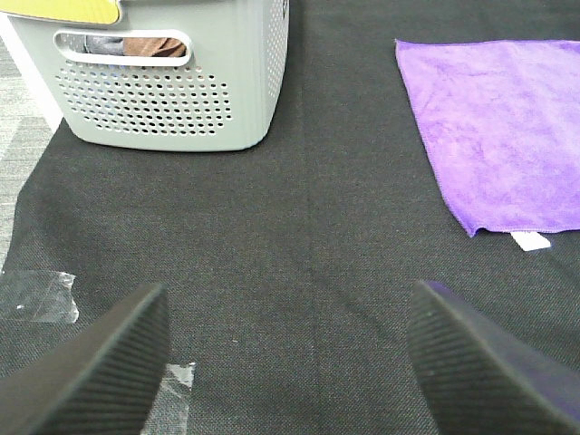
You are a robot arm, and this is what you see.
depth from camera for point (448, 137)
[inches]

20.6 in

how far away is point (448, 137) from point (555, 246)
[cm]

16.5 cm

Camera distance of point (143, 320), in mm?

100 mm

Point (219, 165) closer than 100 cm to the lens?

yes

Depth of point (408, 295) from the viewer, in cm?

39.5 cm

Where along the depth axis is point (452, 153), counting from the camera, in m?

0.506 m

